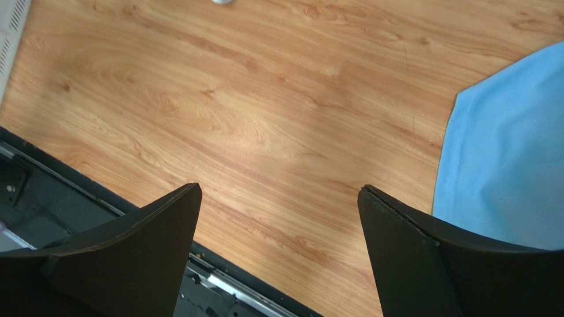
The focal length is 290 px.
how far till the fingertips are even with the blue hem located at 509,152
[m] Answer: The blue hem located at 509,152: 0.128 m.
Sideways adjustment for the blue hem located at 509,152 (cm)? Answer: It's 26.5 cm to the right.
